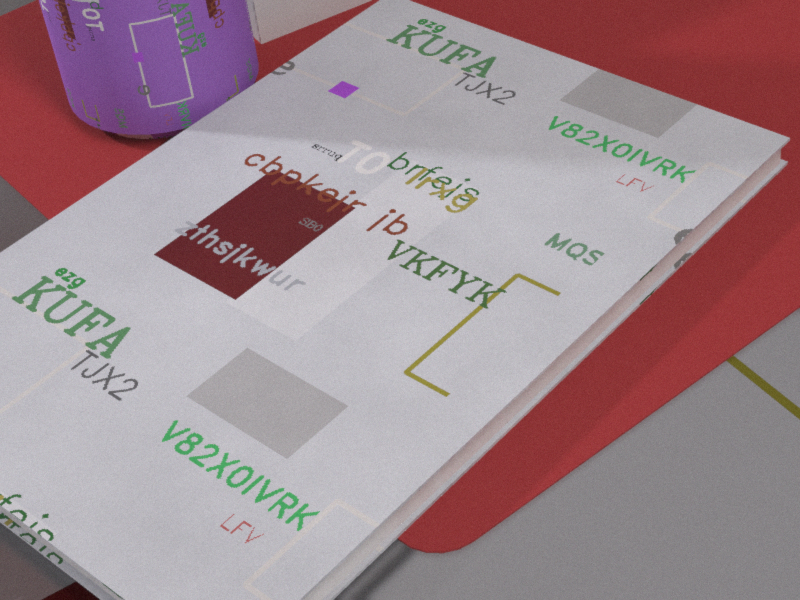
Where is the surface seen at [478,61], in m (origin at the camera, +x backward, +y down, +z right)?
(-0.494, -0.080, 0.026)

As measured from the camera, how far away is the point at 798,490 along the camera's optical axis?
358 mm

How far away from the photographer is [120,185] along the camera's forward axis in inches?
18.17

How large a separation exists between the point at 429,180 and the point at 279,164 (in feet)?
0.160

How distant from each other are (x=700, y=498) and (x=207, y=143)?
20.2cm

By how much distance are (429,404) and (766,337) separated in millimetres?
95

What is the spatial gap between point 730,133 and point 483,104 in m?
0.079

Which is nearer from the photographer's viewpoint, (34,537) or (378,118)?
(34,537)

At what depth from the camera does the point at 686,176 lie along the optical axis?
1.432ft

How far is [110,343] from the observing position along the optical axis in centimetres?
40.6

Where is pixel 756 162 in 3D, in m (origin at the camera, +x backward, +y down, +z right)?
(-0.438, -0.041, 0.106)

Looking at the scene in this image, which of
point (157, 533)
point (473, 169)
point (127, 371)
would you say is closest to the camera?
point (157, 533)

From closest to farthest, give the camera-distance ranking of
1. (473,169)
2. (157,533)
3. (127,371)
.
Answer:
(157,533) < (127,371) < (473,169)

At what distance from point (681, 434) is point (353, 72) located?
18.6 centimetres

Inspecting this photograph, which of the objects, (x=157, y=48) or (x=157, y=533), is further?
(x=157, y=48)

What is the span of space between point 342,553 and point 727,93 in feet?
0.733

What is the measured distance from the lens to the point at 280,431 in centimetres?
37.5

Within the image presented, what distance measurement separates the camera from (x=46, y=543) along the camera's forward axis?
1.196 ft

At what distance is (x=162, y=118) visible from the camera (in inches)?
19.07

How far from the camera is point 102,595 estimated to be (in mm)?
353

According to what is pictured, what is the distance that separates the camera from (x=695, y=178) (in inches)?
17.14

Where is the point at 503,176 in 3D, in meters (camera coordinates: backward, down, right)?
(-0.445, -0.037, 0.031)

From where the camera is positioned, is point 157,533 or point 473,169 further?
point 473,169
